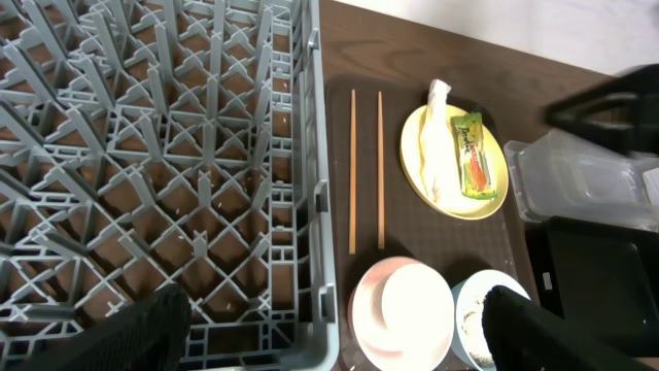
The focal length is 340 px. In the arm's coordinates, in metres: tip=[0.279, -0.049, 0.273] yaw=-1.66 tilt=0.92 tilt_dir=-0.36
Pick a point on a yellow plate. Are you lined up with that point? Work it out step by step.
Yellow plate: at (463, 207)
Spot straight below the gripper: (238, 322)
Gap right in the picture ≈ 0.296 m
Gap up in the picture ≈ 0.158 m
Picture right, in the arm's axes = (cos(yaw), sin(yaw)) = (cos(-1.66), sin(-1.66)) = (-0.089, -0.996)
Picture up, in the arm's axes = (-sin(yaw), cos(yaw)) = (0.996, -0.089)
Move = gap right × picture right + gap up × picture up = 0.296 × (-0.089, -0.996) + 0.158 × (0.996, -0.089) = (0.131, -0.309) m
Goal = tip + move = (0.279, -0.049) + (0.131, -0.309) = (0.410, -0.358) m
Length of the move = √(0.131² + (-0.309)²) = 0.336 m
Lined up (within 0.02 m)? 0.336 ≥ 0.02, so no
